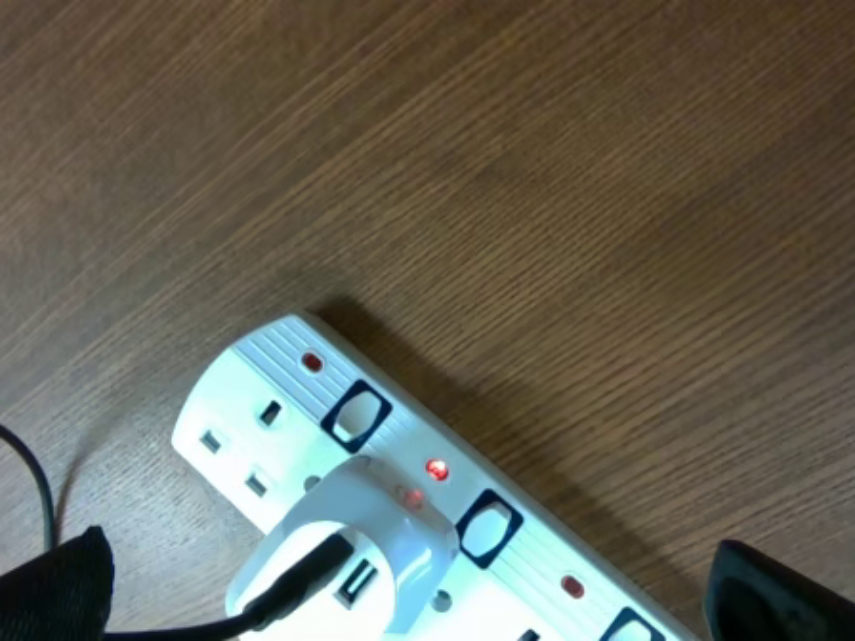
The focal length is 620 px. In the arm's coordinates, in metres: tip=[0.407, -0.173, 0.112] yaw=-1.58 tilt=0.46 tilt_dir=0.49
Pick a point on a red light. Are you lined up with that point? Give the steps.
Red light: at (439, 470)
Where the gripper would land: (493, 435)
Offset right in the image ≈ -0.015 m
Offset up in the image ≈ -0.009 m
Image right, in the arm's axes = (cos(yaw), sin(yaw)) = (cos(-1.58), sin(-1.58)) = (-0.009, -1.000)
Image up, in the arm's axes = (-sin(yaw), cos(yaw)) = (1.000, -0.009)
Move = offset right * image right + offset up * image up = -0.015 * (-0.009, -1.000) + (-0.009) * (1.000, -0.009) = (-0.009, 0.015) m
New position = tip + move = (0.407, -0.173) + (-0.009, 0.015) = (0.398, -0.158) m
Distance to move = sqrt((-0.009)^2 + 0.015^2) = 0.017 m
Lined up (within 0.02 m)? 0.017 < 0.02, so yes
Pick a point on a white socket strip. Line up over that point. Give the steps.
White socket strip: at (506, 630)
Where the gripper would land: (493, 435)
Offset right in the image ≈ 0.008 m
Offset up in the image ≈ -0.057 m
Image right, in the arm's axes = (cos(yaw), sin(yaw)) = (cos(-1.58), sin(-1.58)) = (-0.009, -1.000)
Image up, in the arm's axes = (-sin(yaw), cos(yaw)) = (1.000, -0.009)
Move = offset right * image right + offset up * image up = 0.008 * (-0.009, -1.000) + (-0.057) * (1.000, -0.009) = (-0.057, -0.007) m
New position = tip + move = (0.407, -0.173) + (-0.057, -0.007) = (0.350, -0.180) m
Distance to move = sqrt((-0.057)^2 + (-0.007)^2) = 0.057 m
Lined up before the move (within 0.02 m)? 0.057 >= 0.02, so no
